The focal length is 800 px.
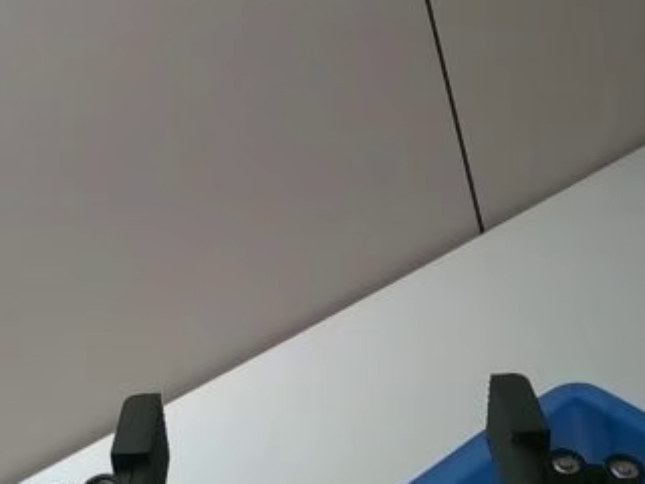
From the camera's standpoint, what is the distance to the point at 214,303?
547mm

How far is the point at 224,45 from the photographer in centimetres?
50.5

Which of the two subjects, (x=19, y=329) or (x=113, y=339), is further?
(x=113, y=339)

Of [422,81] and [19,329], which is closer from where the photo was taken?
[19,329]

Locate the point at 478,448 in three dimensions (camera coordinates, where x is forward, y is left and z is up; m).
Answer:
(0.330, -0.061, -0.081)

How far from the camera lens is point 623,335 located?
1.618ft

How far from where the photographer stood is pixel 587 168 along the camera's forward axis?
2.289ft

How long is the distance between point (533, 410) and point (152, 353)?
391 millimetres

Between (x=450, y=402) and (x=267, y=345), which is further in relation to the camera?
(x=267, y=345)

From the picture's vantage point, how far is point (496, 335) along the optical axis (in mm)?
517

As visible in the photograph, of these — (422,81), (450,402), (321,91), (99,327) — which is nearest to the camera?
(450,402)

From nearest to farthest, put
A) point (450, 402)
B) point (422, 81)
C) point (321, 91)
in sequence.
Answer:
1. point (450, 402)
2. point (321, 91)
3. point (422, 81)

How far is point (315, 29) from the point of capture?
0.536 metres

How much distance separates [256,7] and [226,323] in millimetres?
216

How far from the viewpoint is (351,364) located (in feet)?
1.705

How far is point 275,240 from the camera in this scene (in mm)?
560

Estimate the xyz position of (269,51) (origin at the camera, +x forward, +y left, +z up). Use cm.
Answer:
(52.2, 3.6, 12.8)

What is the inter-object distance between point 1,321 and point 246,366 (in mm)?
159

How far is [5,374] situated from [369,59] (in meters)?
0.319

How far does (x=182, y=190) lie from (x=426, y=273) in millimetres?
194

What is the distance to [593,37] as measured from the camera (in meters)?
0.662

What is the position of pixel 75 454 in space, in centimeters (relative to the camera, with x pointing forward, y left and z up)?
(49.7, 15.2, -12.9)

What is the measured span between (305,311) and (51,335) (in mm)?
182
